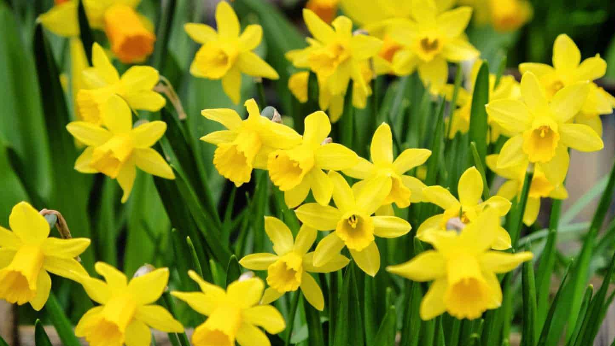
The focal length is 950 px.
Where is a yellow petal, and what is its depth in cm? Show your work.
Position in the image: (422, 267)
Edge pixels: (388, 271), (446, 264)
Size in pixels = √((446 - 388)² + (271 - 264)²) = 58 px
True size ≈ 2.1 cm
Depth = focal length · true size / size in pixels = 950 · 2.1 / 58 = 34.4 cm
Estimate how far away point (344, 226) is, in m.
0.398
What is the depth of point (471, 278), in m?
0.347
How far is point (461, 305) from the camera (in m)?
0.354
